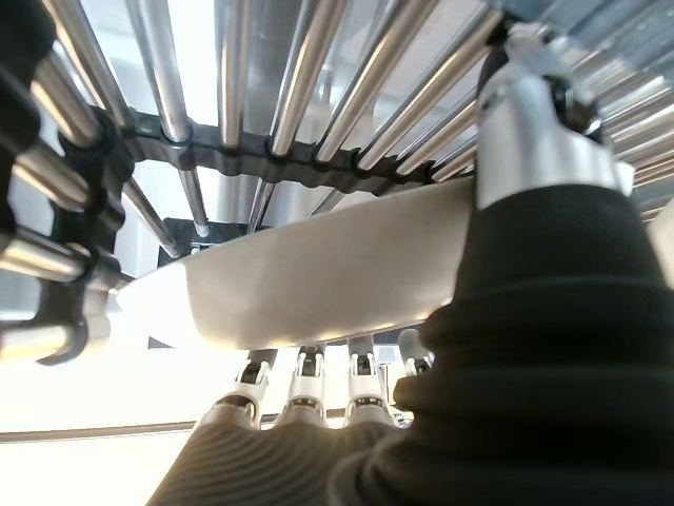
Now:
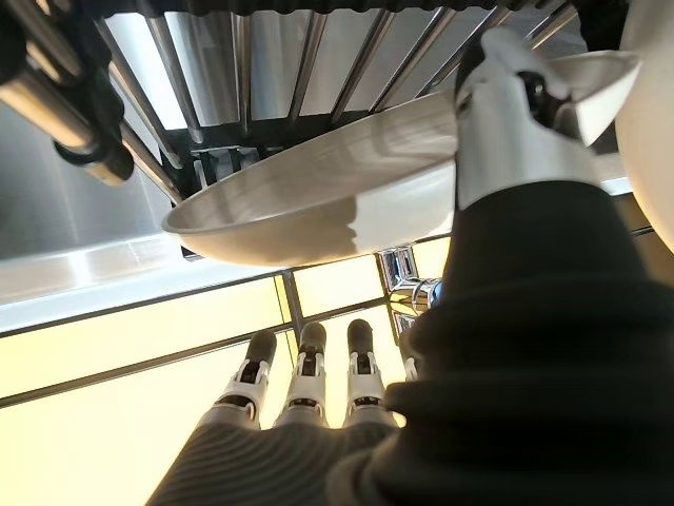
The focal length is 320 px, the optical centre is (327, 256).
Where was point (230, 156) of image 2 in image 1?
hidden
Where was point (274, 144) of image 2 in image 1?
hidden
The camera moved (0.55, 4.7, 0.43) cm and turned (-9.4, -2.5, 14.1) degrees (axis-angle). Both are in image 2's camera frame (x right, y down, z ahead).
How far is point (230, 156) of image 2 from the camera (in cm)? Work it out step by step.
Same point in image 1: hidden, so can't triangulate
Depth ≈ 22.9 cm
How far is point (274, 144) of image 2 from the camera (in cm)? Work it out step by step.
Same point in image 1: hidden, so can't triangulate
Depth ≈ 23.3 cm
